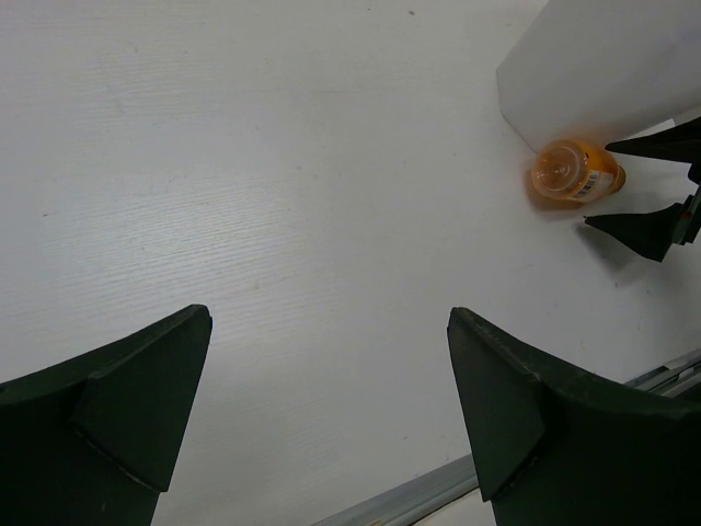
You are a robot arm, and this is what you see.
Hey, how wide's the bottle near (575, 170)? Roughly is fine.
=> Around 6 cm
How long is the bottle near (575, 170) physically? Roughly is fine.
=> Around 10 cm
